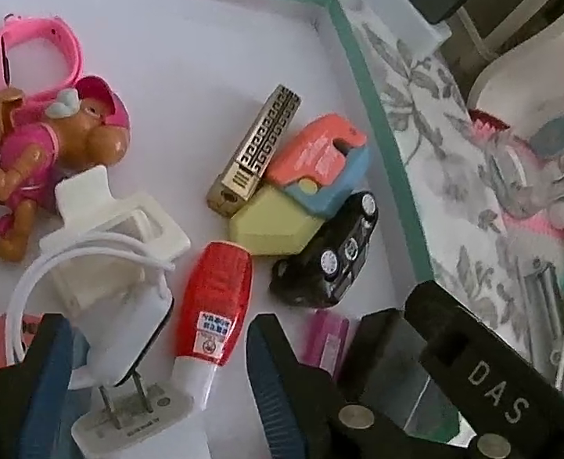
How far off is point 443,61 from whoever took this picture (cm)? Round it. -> Looks like 42 cm.
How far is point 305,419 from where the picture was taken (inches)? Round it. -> Roughly 3 in from the viewpoint.
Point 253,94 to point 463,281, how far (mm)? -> I'd say 184 mm.
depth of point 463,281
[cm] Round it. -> Close to 31 cm.
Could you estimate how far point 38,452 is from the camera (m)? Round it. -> 0.07 m from the camera.
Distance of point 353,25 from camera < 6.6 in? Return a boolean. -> false
